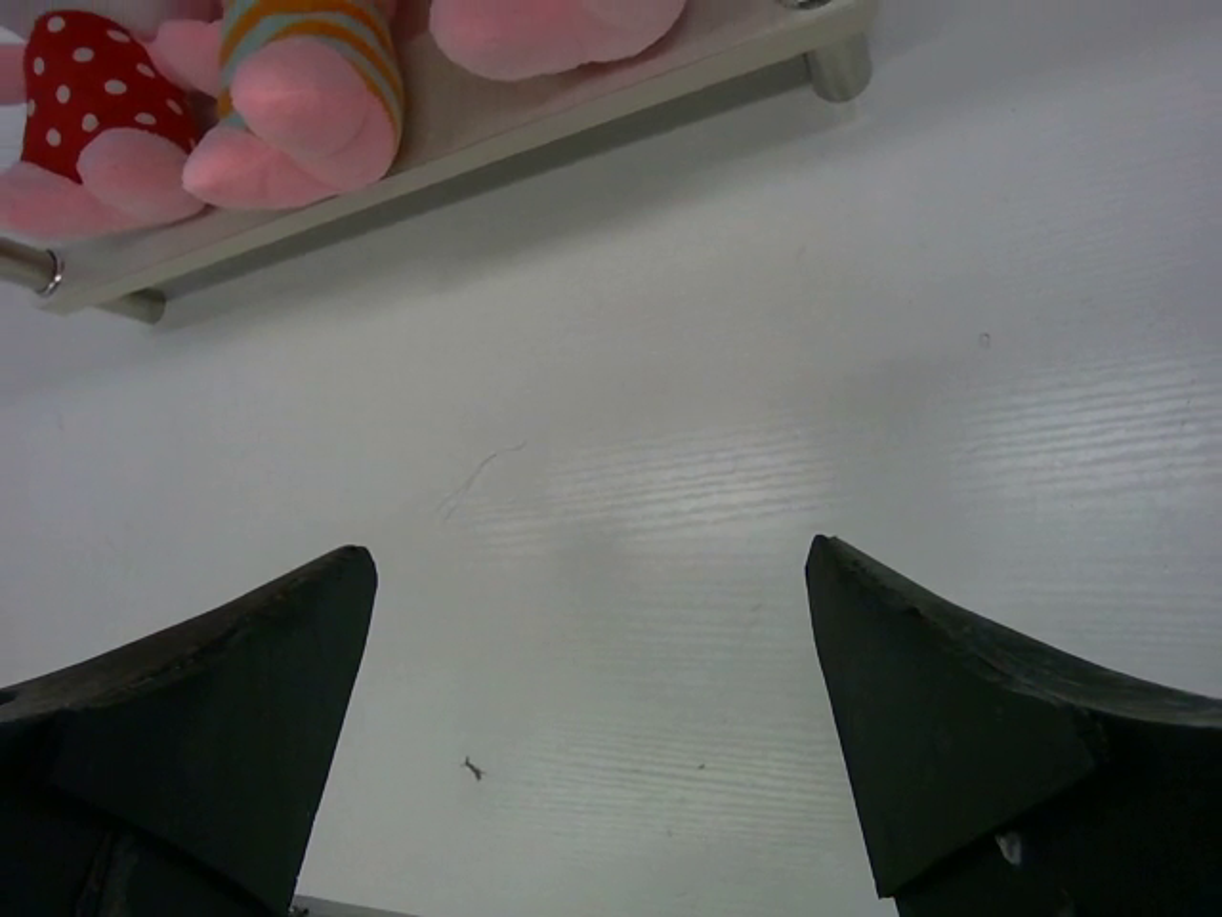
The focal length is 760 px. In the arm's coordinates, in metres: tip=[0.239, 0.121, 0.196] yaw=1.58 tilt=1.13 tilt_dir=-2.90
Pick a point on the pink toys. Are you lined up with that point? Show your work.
Pink toys: pixel (306, 96)
Going straight down, the gripper lands at: (800, 588)
Offset right in the picture ≈ -0.126 m
Offset up in the picture ≈ 0.168 m
Picture right, in the arm's axes = (cos(yaw), sin(yaw)) = (cos(1.58), sin(1.58)) = (-0.009, 1.000)
Picture up, in the arm's axes = (-sin(yaw), cos(yaw)) = (-1.000, -0.009)
Move = offset right × picture right + offset up × picture up = -0.126 × (-0.009, 1.000) + 0.168 × (-1.000, -0.009) = (-0.167, -0.128) m
New position = tip + move = (0.239, 0.121) + (-0.167, -0.128) = (0.072, -0.007) m
Length of the move = √((-0.167)² + (-0.128)²) = 0.210 m
Lined up (within 0.02 m)? 0.210 ≥ 0.02, so no
